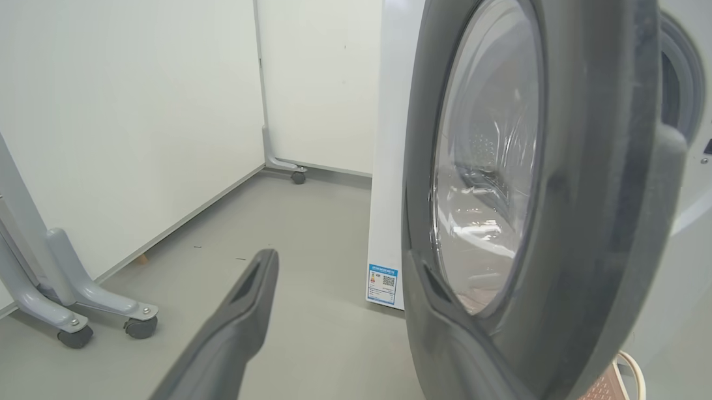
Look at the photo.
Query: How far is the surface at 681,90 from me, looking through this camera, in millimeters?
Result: 412 millimeters from the camera.
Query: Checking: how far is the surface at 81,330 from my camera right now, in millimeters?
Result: The camera is 594 millimeters from the surface at 81,330.
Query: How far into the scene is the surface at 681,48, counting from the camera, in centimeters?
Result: Around 39.6 centimeters.
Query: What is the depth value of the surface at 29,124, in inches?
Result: About 22.3 inches from the camera.
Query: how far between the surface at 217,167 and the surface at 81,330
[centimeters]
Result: Around 61.7 centimeters, point to point.
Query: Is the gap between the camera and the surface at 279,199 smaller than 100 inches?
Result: yes
